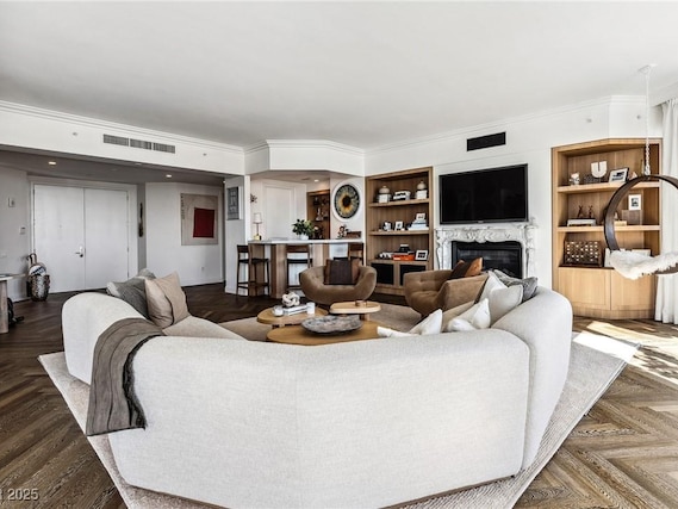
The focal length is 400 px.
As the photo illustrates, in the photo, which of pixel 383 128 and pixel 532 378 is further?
pixel 383 128

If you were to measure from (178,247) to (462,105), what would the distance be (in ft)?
22.3

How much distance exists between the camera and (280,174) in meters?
7.34

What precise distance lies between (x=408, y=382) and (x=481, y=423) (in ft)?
1.36

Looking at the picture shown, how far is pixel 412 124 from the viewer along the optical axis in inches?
233

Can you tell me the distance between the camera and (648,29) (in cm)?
315

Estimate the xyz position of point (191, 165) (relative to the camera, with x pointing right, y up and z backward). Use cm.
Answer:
(-243, 147, -670)

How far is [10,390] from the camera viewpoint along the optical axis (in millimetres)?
2958

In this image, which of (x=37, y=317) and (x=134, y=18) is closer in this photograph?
(x=134, y=18)

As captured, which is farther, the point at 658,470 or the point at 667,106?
the point at 667,106

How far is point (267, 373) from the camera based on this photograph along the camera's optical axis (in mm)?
1304

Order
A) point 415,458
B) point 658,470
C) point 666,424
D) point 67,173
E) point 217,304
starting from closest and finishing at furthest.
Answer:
1. point 415,458
2. point 658,470
3. point 666,424
4. point 217,304
5. point 67,173

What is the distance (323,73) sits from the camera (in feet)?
13.2

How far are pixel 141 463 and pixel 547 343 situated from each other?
5.78 ft

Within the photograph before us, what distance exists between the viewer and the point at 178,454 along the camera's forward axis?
4.90 ft

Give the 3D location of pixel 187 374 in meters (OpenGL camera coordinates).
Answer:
(-0.52, -0.41, -1.39)

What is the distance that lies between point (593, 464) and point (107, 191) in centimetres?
955

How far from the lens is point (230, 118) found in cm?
552

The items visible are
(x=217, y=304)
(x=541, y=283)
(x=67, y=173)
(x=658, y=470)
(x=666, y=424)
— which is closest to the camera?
(x=658, y=470)

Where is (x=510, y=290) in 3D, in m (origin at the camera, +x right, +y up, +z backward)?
(0.99, -0.21, -2.28)

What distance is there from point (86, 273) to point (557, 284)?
8802 mm

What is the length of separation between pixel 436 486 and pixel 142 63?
163 inches

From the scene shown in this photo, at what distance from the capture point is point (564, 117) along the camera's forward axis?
5149 mm
